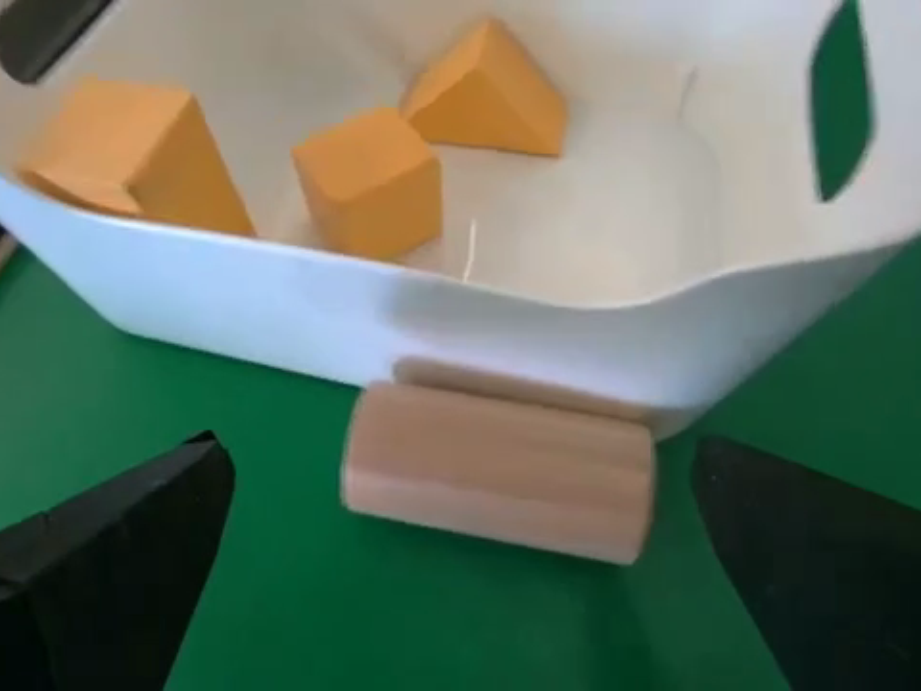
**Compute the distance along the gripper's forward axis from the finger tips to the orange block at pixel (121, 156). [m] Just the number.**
0.031

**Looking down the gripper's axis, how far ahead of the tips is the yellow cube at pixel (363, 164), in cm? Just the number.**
6.7

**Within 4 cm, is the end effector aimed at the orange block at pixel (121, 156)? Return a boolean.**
False

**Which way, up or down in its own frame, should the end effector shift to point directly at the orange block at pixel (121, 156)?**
up

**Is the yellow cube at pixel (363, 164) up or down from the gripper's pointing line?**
up

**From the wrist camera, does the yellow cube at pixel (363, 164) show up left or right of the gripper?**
left

